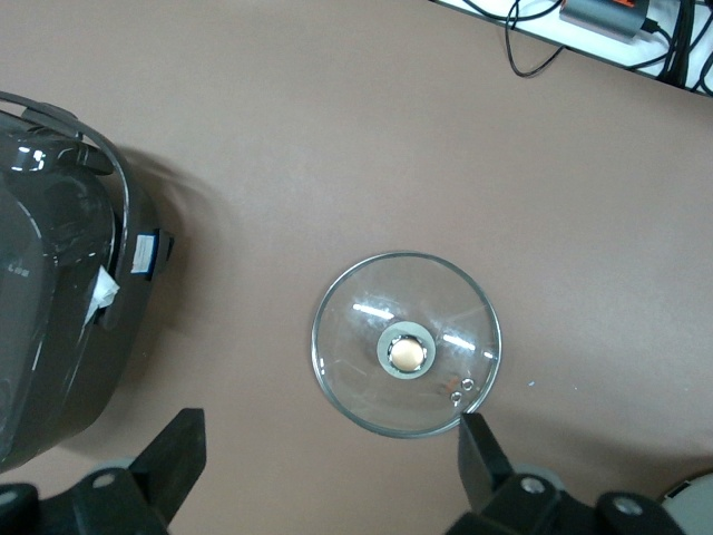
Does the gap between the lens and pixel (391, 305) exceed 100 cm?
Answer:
no
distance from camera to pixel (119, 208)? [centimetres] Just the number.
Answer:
46.0
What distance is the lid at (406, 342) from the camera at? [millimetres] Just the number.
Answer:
499
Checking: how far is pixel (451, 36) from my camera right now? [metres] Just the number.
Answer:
0.546
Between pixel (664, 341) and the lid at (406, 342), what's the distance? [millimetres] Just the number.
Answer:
331
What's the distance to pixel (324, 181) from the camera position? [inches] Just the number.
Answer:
22.1
